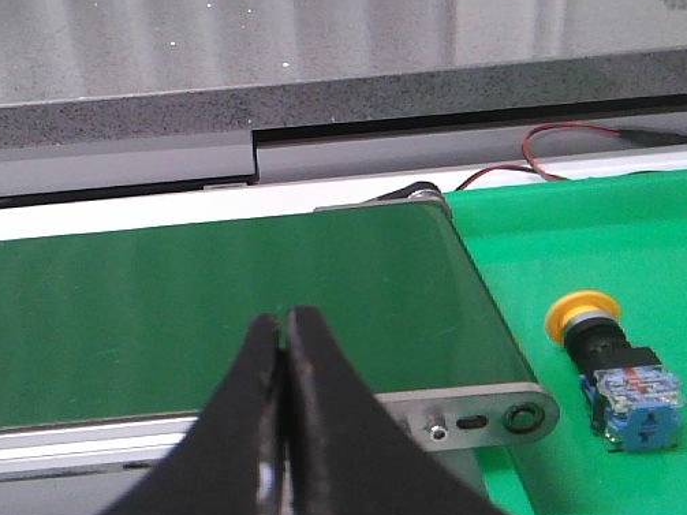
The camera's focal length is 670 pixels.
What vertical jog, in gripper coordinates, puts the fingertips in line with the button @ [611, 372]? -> 3.9 in down
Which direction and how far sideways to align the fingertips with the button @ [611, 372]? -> 5.2 in to the right
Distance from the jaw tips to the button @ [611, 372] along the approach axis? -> Roughly 5.1 in
